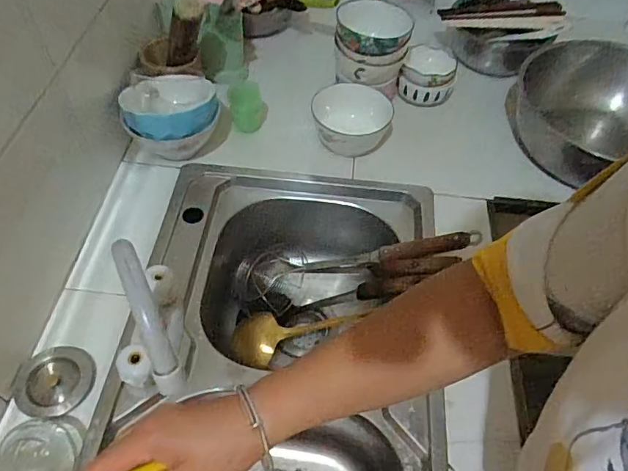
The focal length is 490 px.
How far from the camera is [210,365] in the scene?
0.606 meters

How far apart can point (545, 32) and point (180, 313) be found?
32.85 inches

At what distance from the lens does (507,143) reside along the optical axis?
105.4 centimetres

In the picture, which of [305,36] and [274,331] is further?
[305,36]

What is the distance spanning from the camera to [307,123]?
889 mm

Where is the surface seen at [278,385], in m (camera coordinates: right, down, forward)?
(-0.026, 0.111, 0.360)

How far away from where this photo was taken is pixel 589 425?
0.901ft

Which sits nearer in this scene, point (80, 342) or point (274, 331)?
point (80, 342)

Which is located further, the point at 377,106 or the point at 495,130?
the point at 495,130

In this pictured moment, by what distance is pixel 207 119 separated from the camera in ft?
2.366

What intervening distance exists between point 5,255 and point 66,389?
0.279 metres

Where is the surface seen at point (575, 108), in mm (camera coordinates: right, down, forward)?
(461, -224, 879)

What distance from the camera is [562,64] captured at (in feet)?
2.783

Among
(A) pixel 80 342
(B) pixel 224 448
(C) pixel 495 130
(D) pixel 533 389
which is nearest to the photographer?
(B) pixel 224 448

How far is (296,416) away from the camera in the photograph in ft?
1.156

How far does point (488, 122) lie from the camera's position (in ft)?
3.303

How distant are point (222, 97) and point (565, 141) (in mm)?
613

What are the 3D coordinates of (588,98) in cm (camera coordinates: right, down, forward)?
(48.2, -23.9, 87.5)

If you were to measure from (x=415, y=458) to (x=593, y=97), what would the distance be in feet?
2.296

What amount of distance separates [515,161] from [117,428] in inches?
36.73

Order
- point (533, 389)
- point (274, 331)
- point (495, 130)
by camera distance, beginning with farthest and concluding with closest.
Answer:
point (495, 130), point (274, 331), point (533, 389)

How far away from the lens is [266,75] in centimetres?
99.1

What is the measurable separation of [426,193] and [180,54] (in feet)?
1.560
